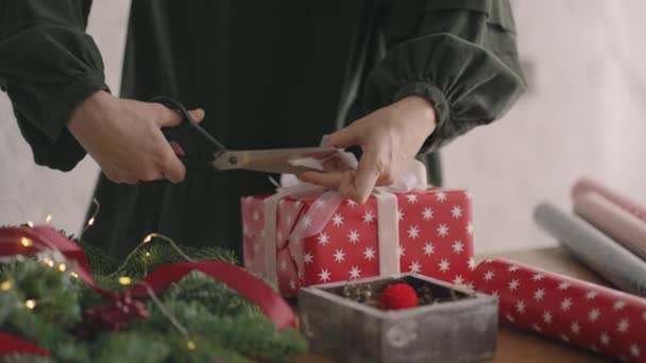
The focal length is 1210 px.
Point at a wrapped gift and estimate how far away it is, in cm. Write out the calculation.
Location: (358, 234)
Edges: (243, 238), (471, 229)
Apparent size = √((471 − 243)² + (238 − 229)²) = 228 px
True size ≈ 24.1 cm
Distance from the camera = focal length × true size / apparent size = 1210 × 24.1 / 228 = 127.9 cm
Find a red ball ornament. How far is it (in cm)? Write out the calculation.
Location: (398, 296)
Edges: (379, 298), (417, 295)
Apparent size = √((417 − 379)² + (298 − 295)²) = 38 px
True size ≈ 3.3 cm
Distance from the camera = focal length × true size / apparent size = 1210 × 3.3 / 38 = 105.1 cm
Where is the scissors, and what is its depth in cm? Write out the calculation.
Location: (236, 159)
Edges: (162, 130), (321, 170)
Apparent size = √((321 − 162)² + (170 − 130)²) = 164 px
True size ≈ 17.6 cm
Distance from the camera = focal length × true size / apparent size = 1210 × 17.6 / 164 = 129.9 cm
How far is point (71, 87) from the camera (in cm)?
123.3
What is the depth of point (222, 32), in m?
1.525
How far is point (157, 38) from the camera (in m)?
1.531
